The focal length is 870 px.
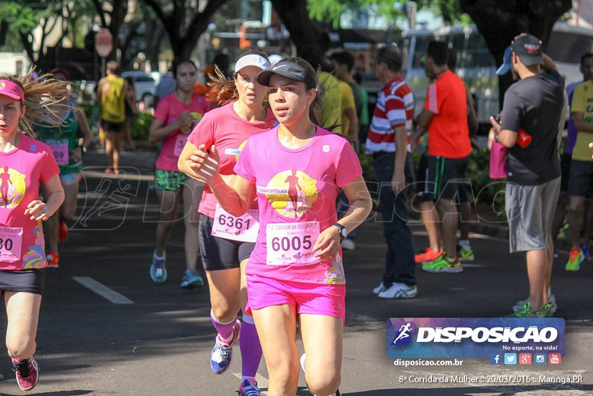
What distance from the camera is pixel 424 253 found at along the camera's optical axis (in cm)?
962

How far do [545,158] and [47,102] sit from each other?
3.65 metres

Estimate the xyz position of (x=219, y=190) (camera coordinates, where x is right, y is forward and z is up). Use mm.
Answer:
(-366, 4145, 36)

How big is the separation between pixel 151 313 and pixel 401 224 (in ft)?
7.66

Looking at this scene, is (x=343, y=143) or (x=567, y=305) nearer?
(x=343, y=143)

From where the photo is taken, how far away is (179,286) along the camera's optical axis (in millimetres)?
8172

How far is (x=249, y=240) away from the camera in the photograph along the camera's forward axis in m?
5.04

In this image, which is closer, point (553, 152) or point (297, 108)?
point (297, 108)

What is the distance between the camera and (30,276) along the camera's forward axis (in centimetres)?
455

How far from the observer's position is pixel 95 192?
47.7 feet

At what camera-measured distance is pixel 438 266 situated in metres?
8.98

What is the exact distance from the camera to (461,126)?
29.0 ft

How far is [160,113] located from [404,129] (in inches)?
88.8

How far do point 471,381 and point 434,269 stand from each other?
12.1 ft

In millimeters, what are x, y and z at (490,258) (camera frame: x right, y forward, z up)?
(2204, 9898, -692)

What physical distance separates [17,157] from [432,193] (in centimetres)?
518

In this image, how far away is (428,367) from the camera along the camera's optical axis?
5.60 meters

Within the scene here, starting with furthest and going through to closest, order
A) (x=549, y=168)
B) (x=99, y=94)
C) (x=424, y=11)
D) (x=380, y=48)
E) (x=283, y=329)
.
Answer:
(x=424, y=11) → (x=99, y=94) → (x=380, y=48) → (x=549, y=168) → (x=283, y=329)

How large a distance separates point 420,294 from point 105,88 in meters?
11.1

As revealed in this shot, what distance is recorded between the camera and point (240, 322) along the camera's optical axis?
615 centimetres

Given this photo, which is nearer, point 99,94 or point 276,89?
point 276,89

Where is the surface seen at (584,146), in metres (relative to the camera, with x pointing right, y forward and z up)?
(3.02, 9.15, 0.54)

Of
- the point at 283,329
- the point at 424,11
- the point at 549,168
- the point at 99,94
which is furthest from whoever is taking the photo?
the point at 424,11
